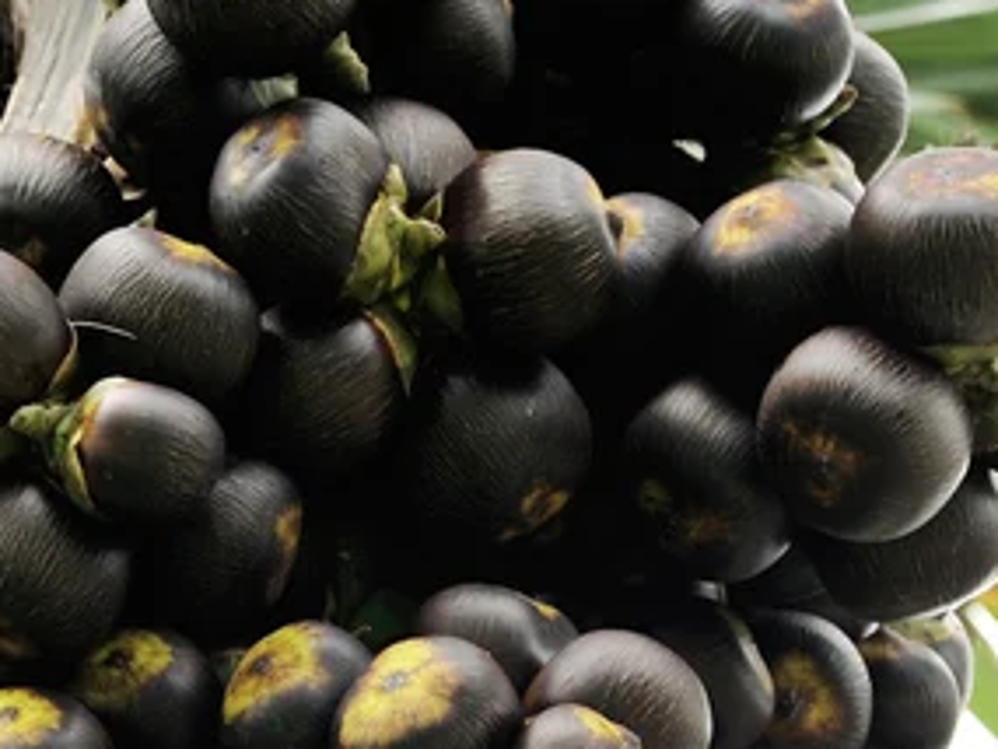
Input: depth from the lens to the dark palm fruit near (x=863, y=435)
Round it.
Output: 1.5 metres
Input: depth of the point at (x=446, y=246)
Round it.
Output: 1.6 metres
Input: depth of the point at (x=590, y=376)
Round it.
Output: 1.6 metres
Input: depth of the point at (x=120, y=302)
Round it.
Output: 1.5 metres
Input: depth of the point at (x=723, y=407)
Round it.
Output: 1.6 metres
